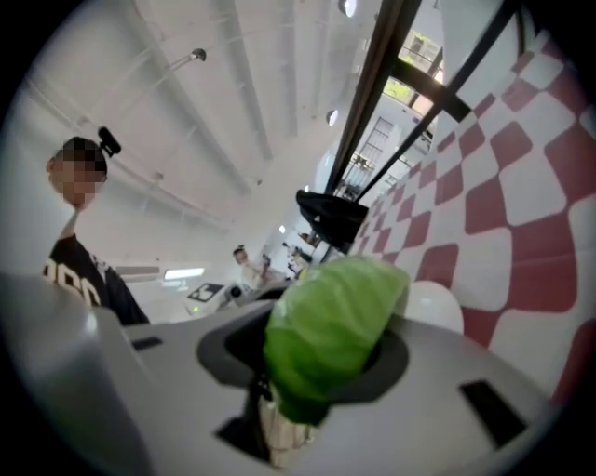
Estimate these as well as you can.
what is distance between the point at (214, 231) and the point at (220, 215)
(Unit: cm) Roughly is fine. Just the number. 56
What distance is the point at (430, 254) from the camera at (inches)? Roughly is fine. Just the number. 7
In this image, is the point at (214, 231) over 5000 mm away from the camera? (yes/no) no
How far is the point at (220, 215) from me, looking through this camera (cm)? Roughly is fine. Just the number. 386
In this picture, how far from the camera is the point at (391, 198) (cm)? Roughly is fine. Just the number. 46
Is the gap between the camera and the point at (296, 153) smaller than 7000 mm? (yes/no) yes
